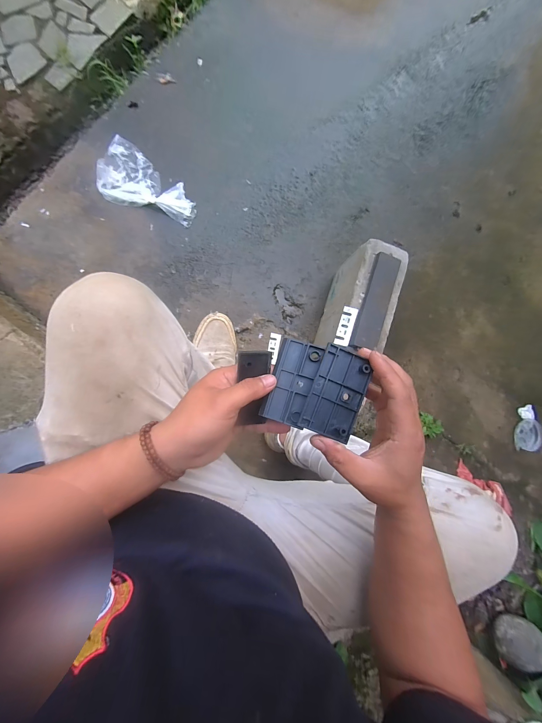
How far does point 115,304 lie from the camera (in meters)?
0.277

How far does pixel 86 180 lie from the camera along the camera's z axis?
26.47 inches

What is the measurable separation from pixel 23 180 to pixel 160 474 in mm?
955

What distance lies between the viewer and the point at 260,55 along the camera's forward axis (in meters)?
0.732

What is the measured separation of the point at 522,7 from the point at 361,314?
1.237 m

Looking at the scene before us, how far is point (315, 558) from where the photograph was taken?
14.33 inches

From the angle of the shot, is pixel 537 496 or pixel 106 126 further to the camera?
pixel 537 496

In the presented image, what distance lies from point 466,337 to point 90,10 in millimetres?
1341

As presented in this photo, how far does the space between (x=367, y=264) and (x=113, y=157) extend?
68.2cm

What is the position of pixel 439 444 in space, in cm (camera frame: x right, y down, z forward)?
(47.5, 23.6, 77.3)

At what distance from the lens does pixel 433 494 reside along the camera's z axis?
37.0 centimetres

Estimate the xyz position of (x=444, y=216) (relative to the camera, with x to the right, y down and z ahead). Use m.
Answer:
(0.510, -0.427, 0.805)

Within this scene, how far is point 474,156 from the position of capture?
2.734 ft

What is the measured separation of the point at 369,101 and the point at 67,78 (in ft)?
2.632

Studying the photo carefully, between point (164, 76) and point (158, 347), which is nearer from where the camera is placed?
point (158, 347)

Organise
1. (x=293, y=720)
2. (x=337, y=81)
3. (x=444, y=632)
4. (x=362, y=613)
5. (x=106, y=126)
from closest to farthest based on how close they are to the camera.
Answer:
(x=293, y=720) → (x=444, y=632) → (x=362, y=613) → (x=106, y=126) → (x=337, y=81)

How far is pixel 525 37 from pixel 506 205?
0.551m

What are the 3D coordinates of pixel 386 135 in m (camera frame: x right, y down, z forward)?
(0.335, -0.655, 0.791)

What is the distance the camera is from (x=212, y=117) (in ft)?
2.380

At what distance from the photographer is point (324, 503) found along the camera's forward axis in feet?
1.299

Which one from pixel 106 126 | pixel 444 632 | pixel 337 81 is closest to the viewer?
pixel 444 632

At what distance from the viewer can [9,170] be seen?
71.0cm
